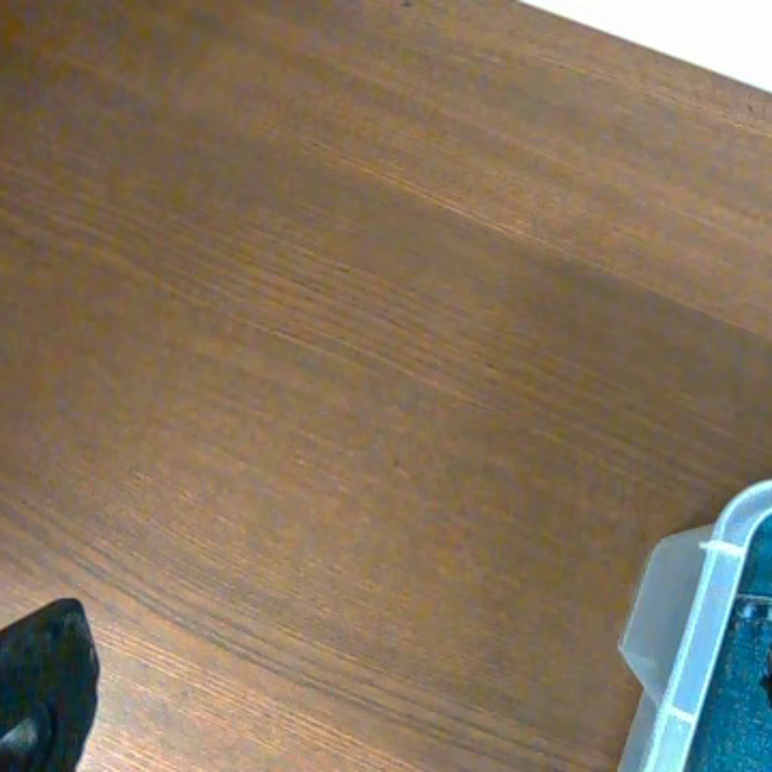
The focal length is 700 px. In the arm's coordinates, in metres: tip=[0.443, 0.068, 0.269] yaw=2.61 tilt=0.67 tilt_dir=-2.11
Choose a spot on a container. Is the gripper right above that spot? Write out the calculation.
Container: at (687, 588)
Where the gripper would land: (436, 565)
Offset right in the image ≈ 0.092 m
Offset up in the image ≈ -0.004 m
Image right, in the arm's axes = (cos(yaw), sin(yaw)) = (cos(2.61), sin(2.61)) = (-0.862, 0.507)
Image up, in the arm's axes = (-sin(yaw), cos(yaw)) = (-0.507, -0.862)
Move = offset right × image right + offset up × image up = 0.092 × (-0.862, 0.507) + (-0.004) × (-0.507, -0.862) = (-0.077, 0.050) m
New position = tip + move = (0.443, 0.068) + (-0.077, 0.050) = (0.366, 0.118) m
Length of the move = √((-0.077)² + 0.050²) = 0.092 m
Lined up (within 0.02 m)? 0.092 ≥ 0.02, so no
